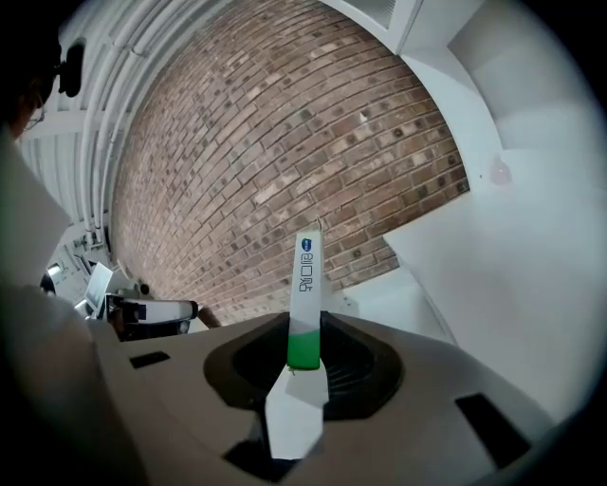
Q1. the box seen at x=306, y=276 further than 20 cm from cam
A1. no

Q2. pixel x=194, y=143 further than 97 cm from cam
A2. no

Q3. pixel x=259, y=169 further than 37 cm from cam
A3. yes

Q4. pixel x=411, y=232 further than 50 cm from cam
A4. no

